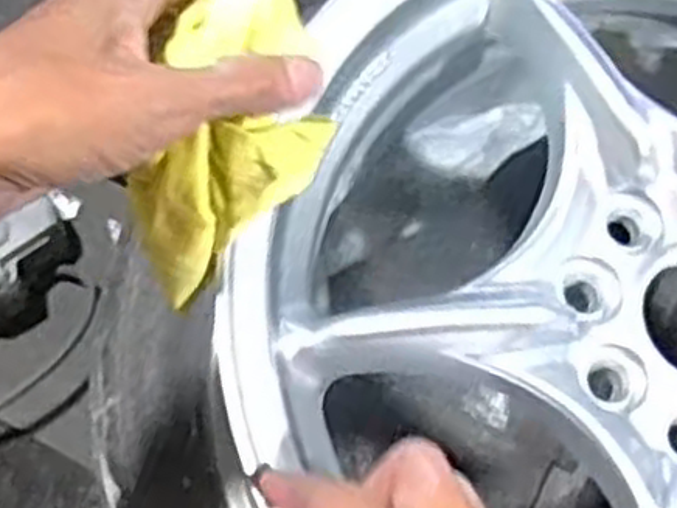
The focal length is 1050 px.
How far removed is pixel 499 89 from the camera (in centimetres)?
62.6

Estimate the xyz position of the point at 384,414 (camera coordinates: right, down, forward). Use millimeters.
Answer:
(29, 111, 753)

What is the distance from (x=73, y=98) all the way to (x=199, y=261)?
114 mm

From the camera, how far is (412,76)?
1.650 ft

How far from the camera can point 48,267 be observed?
0.718m

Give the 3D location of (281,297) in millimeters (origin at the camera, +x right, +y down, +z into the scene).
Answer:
(-25, 18, 439)

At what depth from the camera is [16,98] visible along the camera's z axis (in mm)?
297

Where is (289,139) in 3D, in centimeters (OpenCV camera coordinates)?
(-1.9, -4.3, 38.9)

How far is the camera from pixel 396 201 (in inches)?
24.69

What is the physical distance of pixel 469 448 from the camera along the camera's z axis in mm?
743

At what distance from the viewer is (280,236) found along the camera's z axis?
0.439m

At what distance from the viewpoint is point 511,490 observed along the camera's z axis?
73.8cm

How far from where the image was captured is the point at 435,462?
13.91 inches
